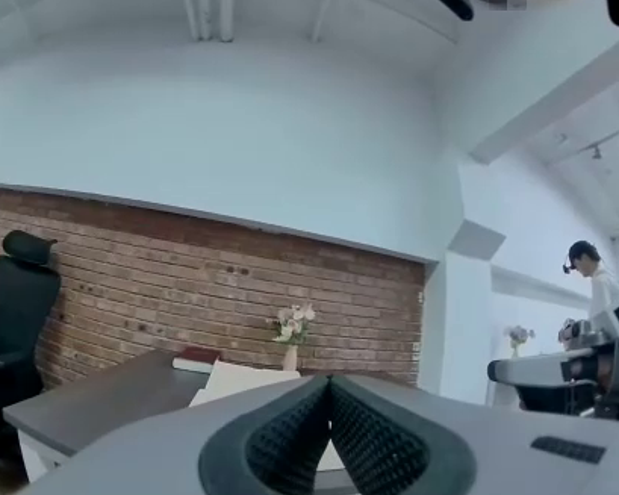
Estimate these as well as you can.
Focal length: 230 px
Estimate how far from the lens the spot at [289, 153] is. Measure in centimetres. Roughly is fine. Number only. 121
Which one is more in the foreground, the spot at [367, 270] or the spot at [194, 164]? spot at [194, 164]
Estimate the distance that separates the spot at [192, 164] and the spot at [288, 274]. Measure in centimetres. Roughly is fine. Number only. 75
The spot at [515, 120] to the spot at [194, 164], how far? Measure in centimetres. Roughly is fine. Number only. 175
